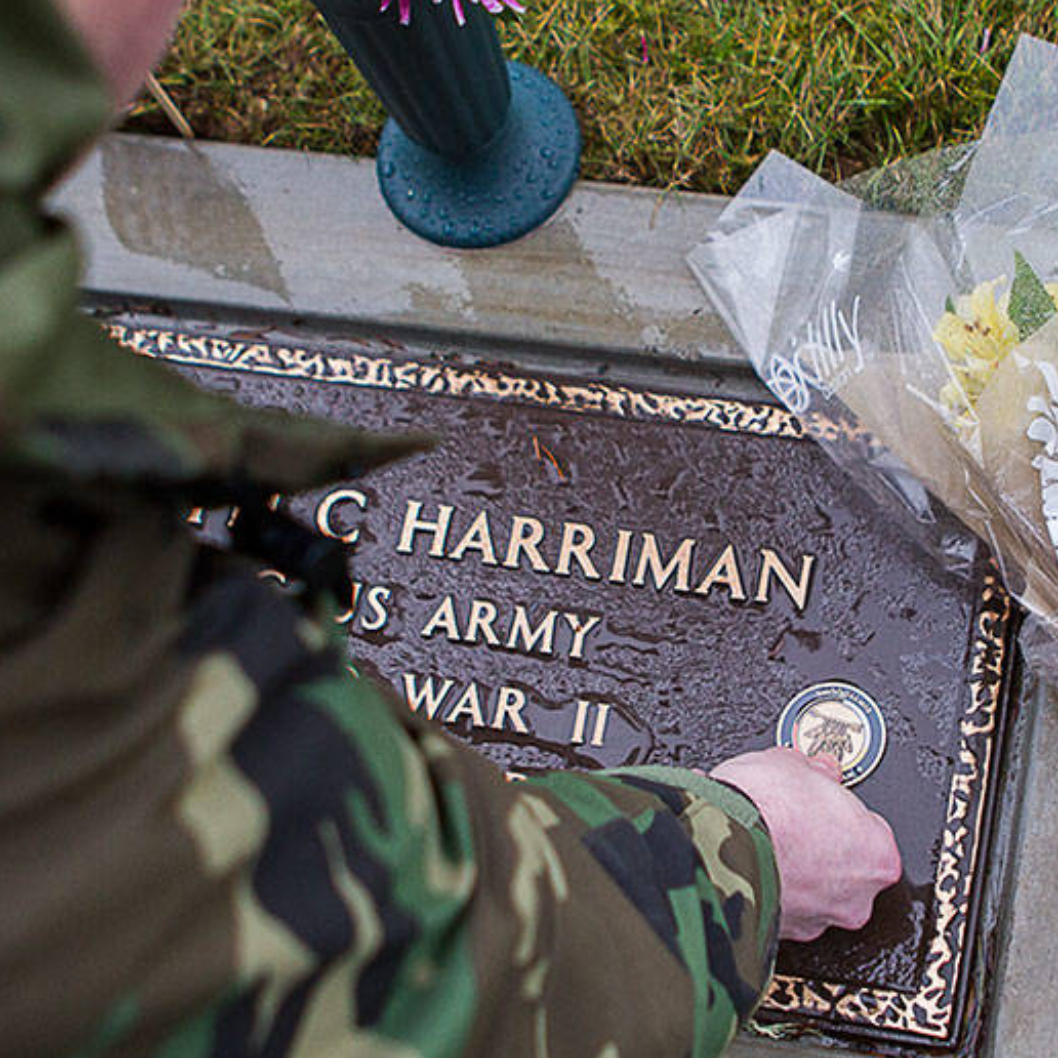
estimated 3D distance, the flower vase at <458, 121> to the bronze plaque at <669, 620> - 28.5 centimeters
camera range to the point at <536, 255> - 106.0 centimeters
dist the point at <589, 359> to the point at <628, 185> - 11.3 centimeters
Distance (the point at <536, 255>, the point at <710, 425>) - 15.5 centimeters
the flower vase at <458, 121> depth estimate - 96.6 centimeters
